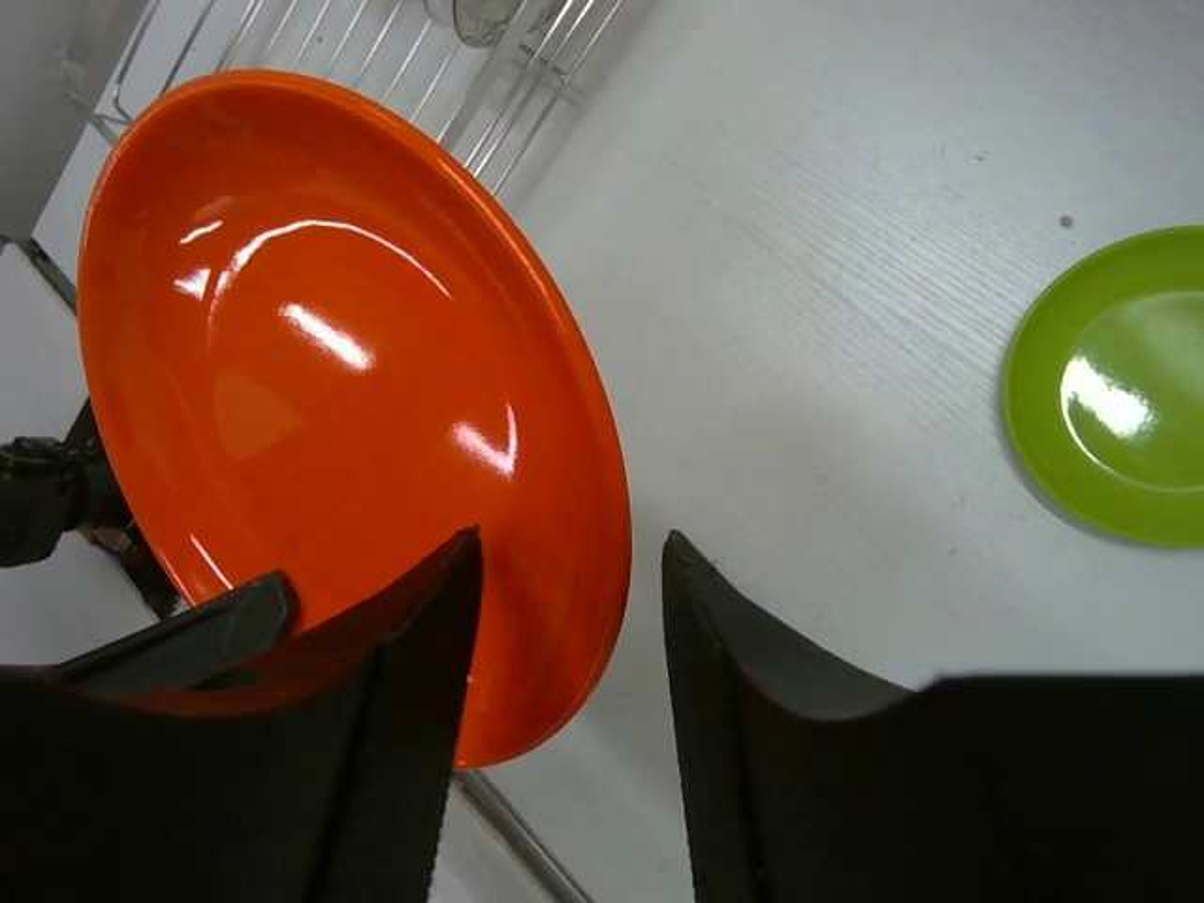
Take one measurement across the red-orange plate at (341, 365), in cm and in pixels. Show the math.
True size ≈ 14.7 cm
Edge pixels: (188, 85), (521, 752)
Size in pixels = √((521 - 188)² + (752 - 85)²) = 746 px
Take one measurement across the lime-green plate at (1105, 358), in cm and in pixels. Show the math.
True size ≈ 13.7 cm
Edge pixels: (1104, 251), (1104, 529)
Size in pixels = 529 - 251 = 278 px
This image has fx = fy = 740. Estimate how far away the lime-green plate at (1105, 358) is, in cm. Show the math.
Distance = focal length × true size / size in pixels = 740 × 13.7 / 278 = 36.5 cm
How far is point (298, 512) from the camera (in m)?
0.19
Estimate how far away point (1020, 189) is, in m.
0.38
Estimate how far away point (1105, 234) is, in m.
0.37
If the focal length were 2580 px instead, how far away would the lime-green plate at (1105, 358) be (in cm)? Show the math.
Distance = focal length × true size / size in pixels = 2580 × 13.7 / 278 = 127.1 cm
